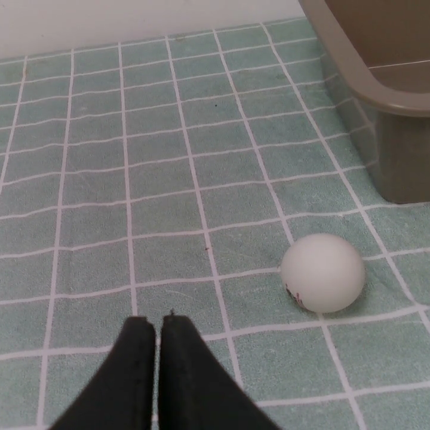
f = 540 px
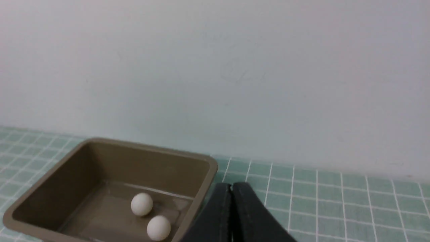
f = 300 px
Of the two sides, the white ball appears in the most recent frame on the left.
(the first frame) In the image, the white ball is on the right.
